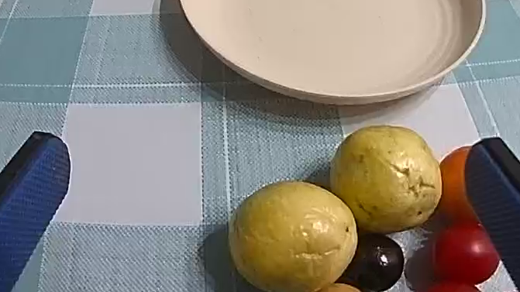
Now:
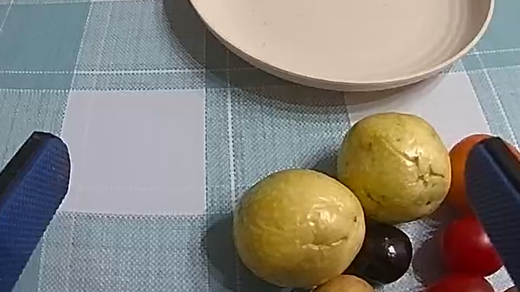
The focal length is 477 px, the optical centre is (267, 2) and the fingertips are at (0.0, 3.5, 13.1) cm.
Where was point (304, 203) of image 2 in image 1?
[297, 214]
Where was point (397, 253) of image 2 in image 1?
[389, 262]
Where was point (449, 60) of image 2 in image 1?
[441, 72]
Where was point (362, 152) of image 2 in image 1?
[354, 164]
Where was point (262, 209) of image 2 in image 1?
[256, 220]
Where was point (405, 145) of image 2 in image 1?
[396, 157]
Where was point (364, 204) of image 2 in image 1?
[356, 215]
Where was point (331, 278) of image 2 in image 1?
[324, 287]
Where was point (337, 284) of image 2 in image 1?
out of view
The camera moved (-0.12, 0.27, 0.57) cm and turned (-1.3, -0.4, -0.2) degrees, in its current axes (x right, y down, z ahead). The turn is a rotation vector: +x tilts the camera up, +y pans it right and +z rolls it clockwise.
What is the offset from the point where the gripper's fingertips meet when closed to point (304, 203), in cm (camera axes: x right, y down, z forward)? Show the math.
In image 1: (297, 214)
Lens distortion: too large to triangulate
Estimated depth ≈ 16.8 cm
Right of the camera ≈ 1.4 cm
Down from the camera ≈ 7.6 cm
From the fingertips = (right, down, depth) - fingertips = (1.4, 7.6, 16.8) - (0.0, 3.5, 13.1) = (1.4, 4.1, 3.7) cm
Between the fingers? no
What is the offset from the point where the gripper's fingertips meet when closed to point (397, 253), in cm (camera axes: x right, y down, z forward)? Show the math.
In image 1: (389, 262)
Lens distortion: too large to triangulate
Estimated depth ≈ 18.5 cm
Right of the camera ≈ 5.8 cm
Down from the camera ≈ 11.1 cm
From the fingertips = (right, down, depth) - fingertips = (5.8, 11.1, 18.5) - (0.0, 3.5, 13.1) = (5.8, 7.6, 5.4) cm
Between the fingers? no
